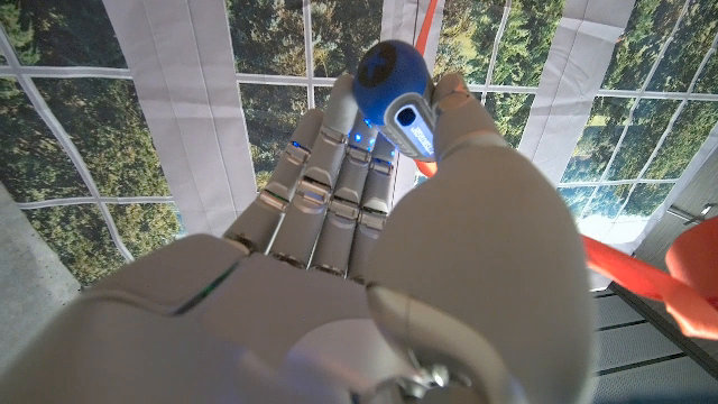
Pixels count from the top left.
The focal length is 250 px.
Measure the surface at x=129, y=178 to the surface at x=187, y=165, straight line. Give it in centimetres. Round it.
roughly 11 cm
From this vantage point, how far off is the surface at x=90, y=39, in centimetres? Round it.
Somewhere near 35 cm.
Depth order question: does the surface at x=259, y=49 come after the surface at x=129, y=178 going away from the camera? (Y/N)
N
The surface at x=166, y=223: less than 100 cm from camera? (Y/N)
Y
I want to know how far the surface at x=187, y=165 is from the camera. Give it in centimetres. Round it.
46 cm or so.
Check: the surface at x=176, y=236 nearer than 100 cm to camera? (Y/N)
Y
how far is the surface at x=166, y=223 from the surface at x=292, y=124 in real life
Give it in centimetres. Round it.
Straight line: 32 cm.
